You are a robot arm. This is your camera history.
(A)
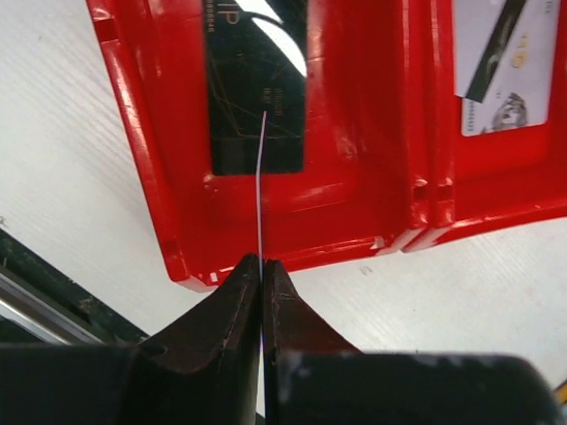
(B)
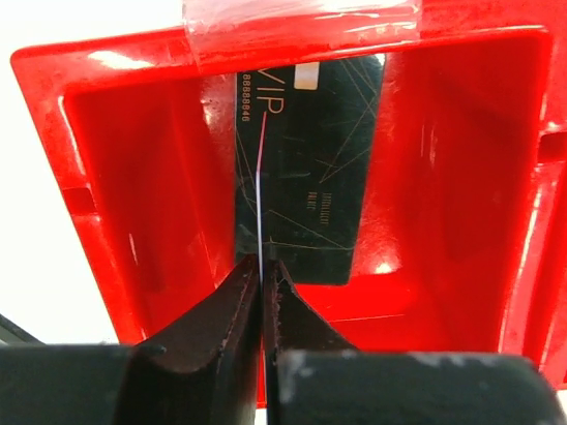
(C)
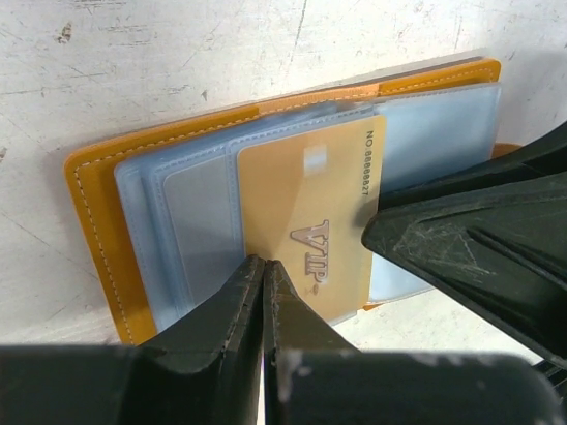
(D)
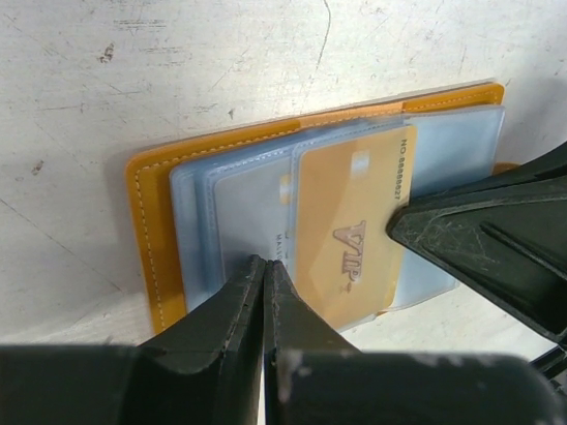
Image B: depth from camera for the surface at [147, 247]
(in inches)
The surface at [147, 247] has a depth from the camera of 5.4 inches.

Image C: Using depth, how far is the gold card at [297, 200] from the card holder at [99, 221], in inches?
The card holder at [99, 221] lies at a distance from the gold card at [297, 200] of about 2.4 inches.

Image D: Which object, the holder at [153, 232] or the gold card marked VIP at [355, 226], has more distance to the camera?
Given the holder at [153, 232] and the gold card marked VIP at [355, 226], the farther one from the lens is the gold card marked VIP.

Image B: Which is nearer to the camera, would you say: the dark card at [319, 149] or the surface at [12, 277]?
Of the two, the dark card at [319, 149] and the surface at [12, 277], the one nearest the camera is the dark card at [319, 149].

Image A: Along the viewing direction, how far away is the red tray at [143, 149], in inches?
The camera is separated from the red tray at [143, 149] by 7.0 inches.

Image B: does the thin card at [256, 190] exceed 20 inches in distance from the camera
no

